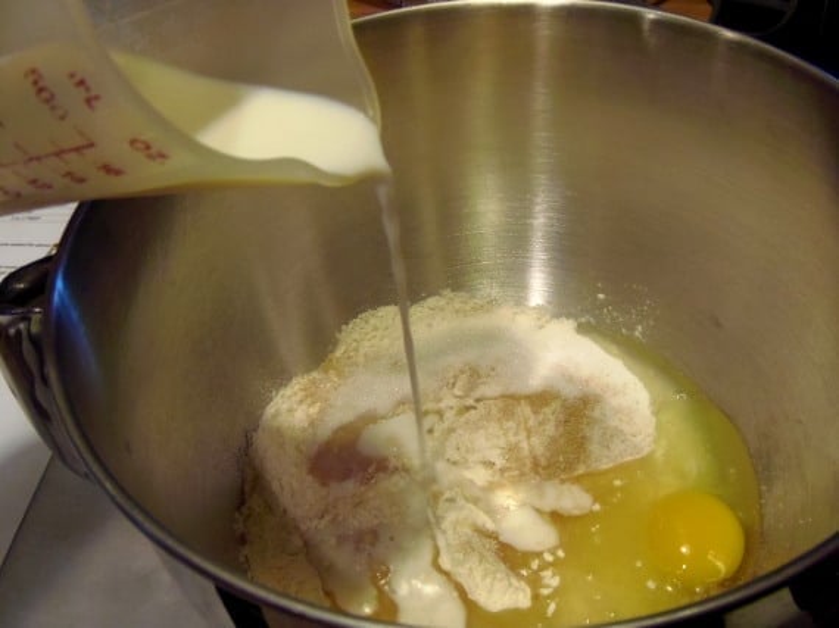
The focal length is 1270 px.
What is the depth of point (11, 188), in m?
0.369
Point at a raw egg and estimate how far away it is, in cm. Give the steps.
Position in the image: (695, 537)
Edges: (655, 503), (733, 572)
Apparent span = √((733 − 655)² + (572 − 503)²) = 104 px
Real span ≈ 4.1 cm
Distance from the camera = focal length × real span / apparent span = 1270 × 4.1 / 104 = 50.1 cm
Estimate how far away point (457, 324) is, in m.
0.598
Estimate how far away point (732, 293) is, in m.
0.546
